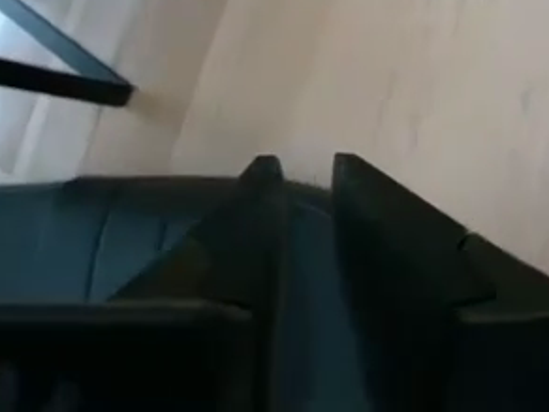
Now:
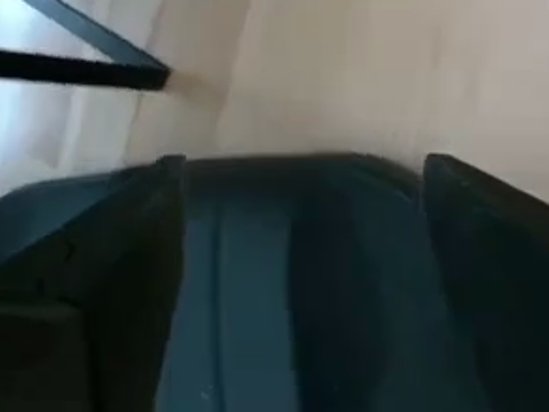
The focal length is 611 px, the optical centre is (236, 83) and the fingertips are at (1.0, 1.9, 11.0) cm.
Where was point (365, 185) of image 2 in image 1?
[305, 212]
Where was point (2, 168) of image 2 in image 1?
out of view
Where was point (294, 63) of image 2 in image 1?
[253, 91]
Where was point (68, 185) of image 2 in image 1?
[21, 191]
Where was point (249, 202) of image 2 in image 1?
[192, 219]
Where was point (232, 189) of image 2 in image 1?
[178, 205]
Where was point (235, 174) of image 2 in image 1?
[185, 191]
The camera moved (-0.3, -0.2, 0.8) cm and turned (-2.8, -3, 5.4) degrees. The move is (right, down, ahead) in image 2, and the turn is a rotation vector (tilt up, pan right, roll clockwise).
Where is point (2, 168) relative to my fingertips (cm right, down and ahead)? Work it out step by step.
Same point in image 1: out of view, so can't triangulate
Depth ≈ 33.3 cm
Right of the camera = (x − centre x) × depth ÷ focal length = (2 − 236) × 33.3 ÷ 611 = -12.8 cm
Down from the camera = (y − centre y) × depth ÷ focal length = (168 − 83) × 33.3 ÷ 611 = 4.6 cm
From the fingertips = (right, down, depth) − fingertips = (-12.8, 4.6, 33.3) − (1.0, 1.9, 11.0) = (-13.8, 2.7, 22.3) cm
If I closed now, would that point be between the fingertips? no
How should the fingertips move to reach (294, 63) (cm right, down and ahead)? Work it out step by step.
Same point in image 1: (253, 91)
Lens distortion: small, but the shift is too small to rely on once the turn is undone
Depth ≈ 22.7 cm
Right of the camera = (x − centre x) × depth ÷ focal length = (294 − 236) × 22.7 ÷ 611 = 2.2 cm
Down from the camera = (y − centre y) × depth ÷ focal length = (63 − 83) × 22.7 ÷ 611 = -0.7 cm
From the fingertips = (right, down, depth) − fingertips = (2.2, -0.7, 22.7) − (1.0, 1.9, 11.0) = (1.2, -2.6, 11.7) cm
If I closed now, would that point be between the fingertips? no
